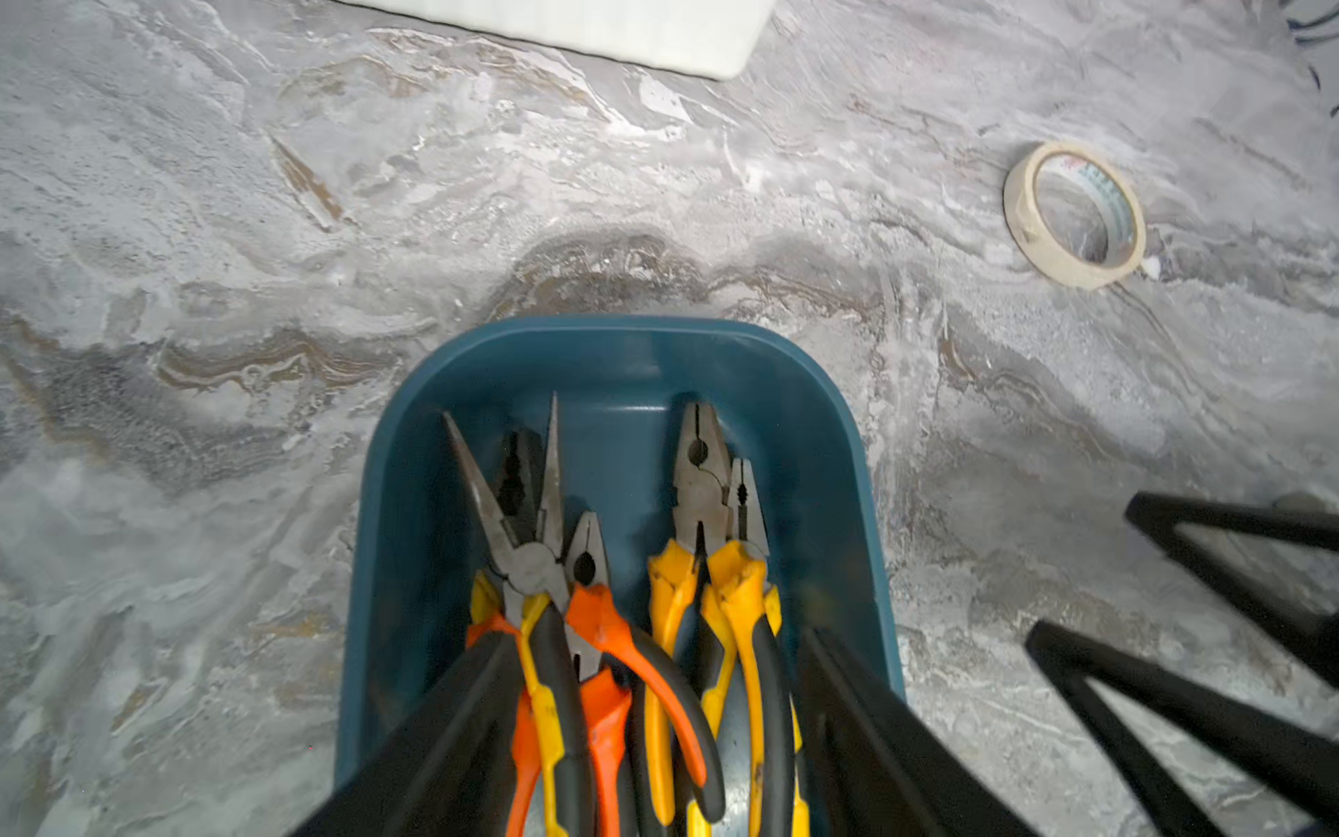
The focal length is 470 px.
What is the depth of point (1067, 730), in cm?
22.9
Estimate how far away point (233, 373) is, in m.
0.19
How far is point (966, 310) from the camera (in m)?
0.28
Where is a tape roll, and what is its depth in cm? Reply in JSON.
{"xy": [1057, 158], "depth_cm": 31.3}
